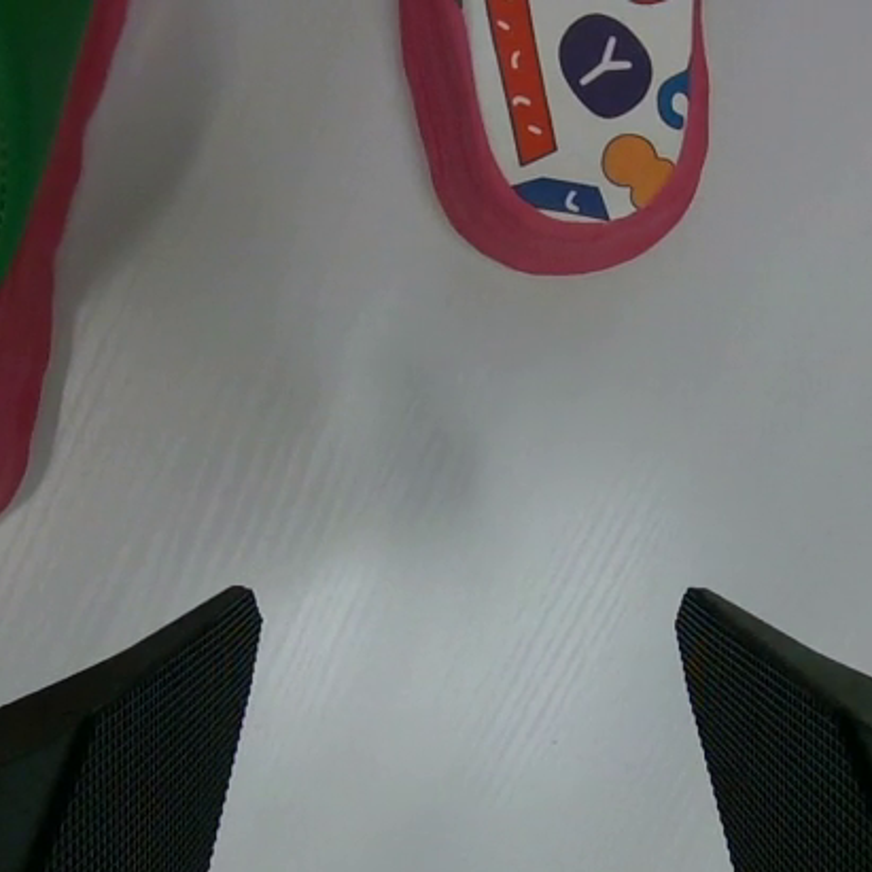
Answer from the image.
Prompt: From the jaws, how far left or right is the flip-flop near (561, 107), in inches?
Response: right: 1.0

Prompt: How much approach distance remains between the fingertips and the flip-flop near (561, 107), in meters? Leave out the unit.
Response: 0.141

